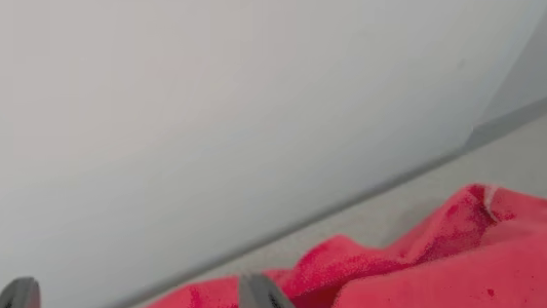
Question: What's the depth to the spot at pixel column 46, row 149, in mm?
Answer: It's about 240 millimetres away.

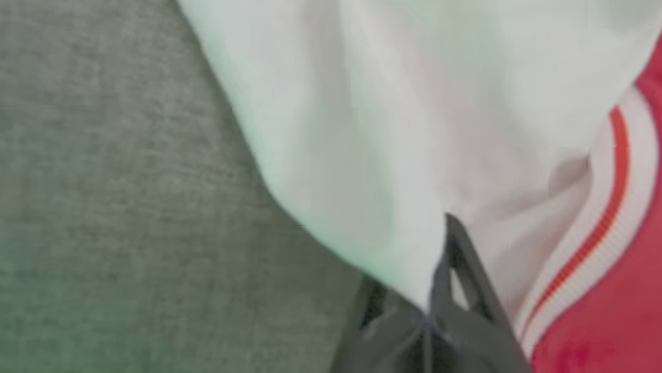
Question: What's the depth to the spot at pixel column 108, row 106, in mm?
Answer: It's about 108 millimetres away.

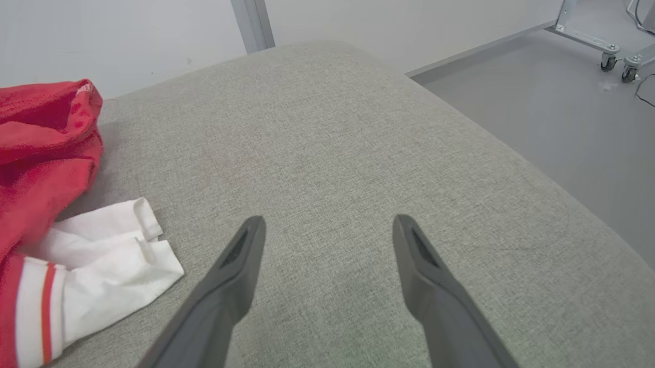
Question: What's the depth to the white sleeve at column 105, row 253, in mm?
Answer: It's about 190 millimetres away.

